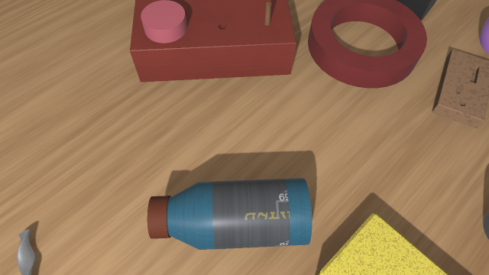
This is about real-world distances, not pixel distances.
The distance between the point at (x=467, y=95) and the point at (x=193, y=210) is 10.8 in.
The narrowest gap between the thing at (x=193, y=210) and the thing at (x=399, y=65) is 5.1 in.
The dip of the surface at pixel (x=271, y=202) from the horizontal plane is 5°.
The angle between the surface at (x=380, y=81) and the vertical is 0°.
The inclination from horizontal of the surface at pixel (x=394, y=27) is 90°.
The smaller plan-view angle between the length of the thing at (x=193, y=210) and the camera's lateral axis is 3°.
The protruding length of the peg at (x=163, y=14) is 0.6 in.
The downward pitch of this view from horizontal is 59°.
